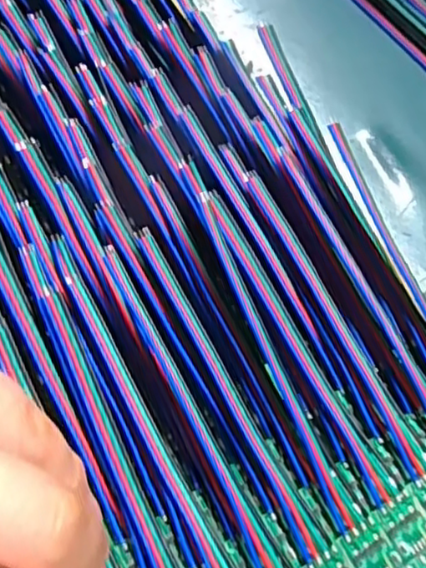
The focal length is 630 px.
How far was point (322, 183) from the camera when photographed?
203 millimetres

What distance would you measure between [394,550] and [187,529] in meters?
0.054

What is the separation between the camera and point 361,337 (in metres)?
0.196

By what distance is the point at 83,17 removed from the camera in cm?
21.0

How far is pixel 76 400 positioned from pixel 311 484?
0.225 ft

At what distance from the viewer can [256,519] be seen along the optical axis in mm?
186

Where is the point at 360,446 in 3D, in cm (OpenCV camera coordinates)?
(4.1, 4.3, 19.0)

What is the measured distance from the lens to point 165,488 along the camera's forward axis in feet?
0.614

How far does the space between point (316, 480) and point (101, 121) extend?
0.121 m

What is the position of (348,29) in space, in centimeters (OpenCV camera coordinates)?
(5.9, -11.1, 26.0)

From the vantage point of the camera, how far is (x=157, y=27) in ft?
0.667

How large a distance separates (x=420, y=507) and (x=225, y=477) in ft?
0.173

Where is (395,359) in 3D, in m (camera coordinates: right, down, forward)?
(0.054, 0.021, 0.195)

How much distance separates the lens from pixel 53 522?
129mm

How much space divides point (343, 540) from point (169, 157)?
115 mm

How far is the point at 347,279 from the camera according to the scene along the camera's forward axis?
0.200 m

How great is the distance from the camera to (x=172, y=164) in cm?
19.2
